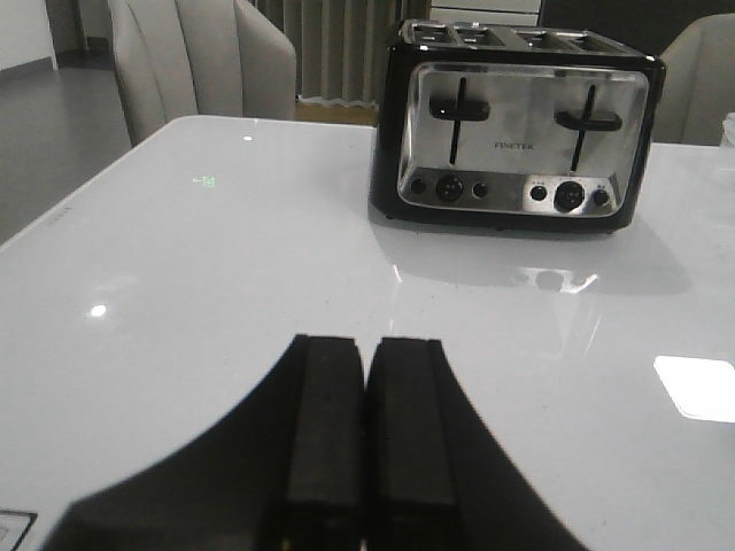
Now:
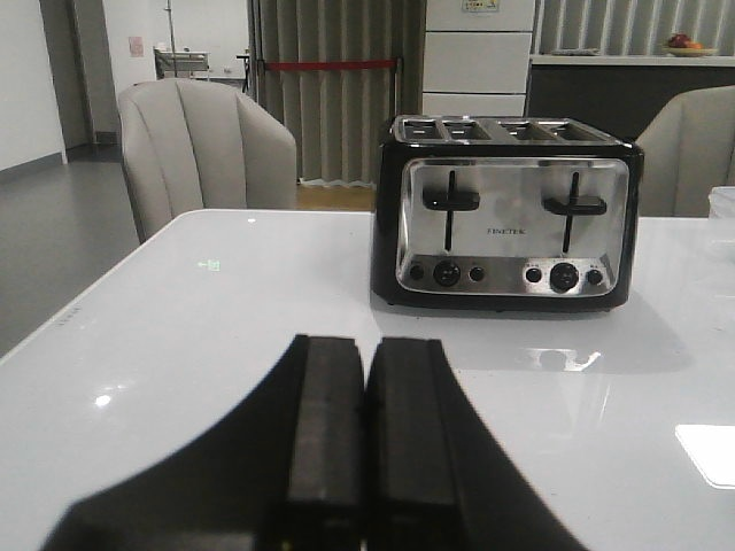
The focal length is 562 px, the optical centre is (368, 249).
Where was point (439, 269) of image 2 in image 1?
[441, 183]
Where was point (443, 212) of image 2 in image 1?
[450, 123]
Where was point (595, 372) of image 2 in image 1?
[591, 294]
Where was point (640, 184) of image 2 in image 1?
[657, 102]
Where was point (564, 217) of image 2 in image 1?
[576, 132]
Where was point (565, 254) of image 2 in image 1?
[573, 172]
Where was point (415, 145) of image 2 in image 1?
[424, 47]
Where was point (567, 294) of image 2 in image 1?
[571, 214]
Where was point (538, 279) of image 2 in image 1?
[542, 197]
